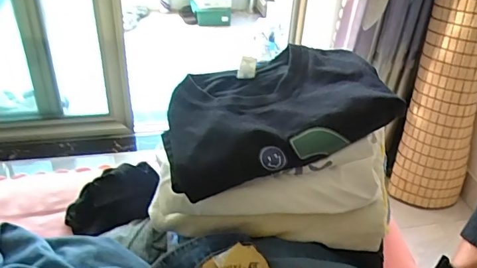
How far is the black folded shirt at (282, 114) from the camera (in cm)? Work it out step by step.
Edges: (170, 178), (402, 100)
Physical size ≈ 33.6 cm
Apparent size = √((402 − 170)² + (178 − 100)²) = 245 px
Focal length ≈ 430 px
Distance from the camera = focal length × physical size / apparent size = 430 × 33.6 / 245 = 59.0 cm
